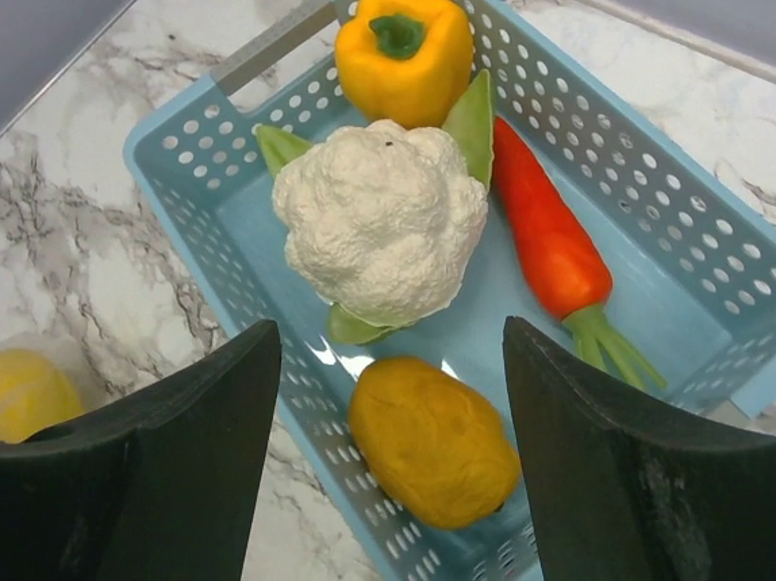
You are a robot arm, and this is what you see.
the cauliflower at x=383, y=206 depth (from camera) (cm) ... 25.0
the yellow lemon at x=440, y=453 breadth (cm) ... 5.9
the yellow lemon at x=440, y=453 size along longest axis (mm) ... 86
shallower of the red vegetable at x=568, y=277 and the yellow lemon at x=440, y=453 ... yellow lemon
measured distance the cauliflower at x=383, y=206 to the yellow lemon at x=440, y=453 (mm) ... 114
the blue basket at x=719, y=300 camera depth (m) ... 0.273
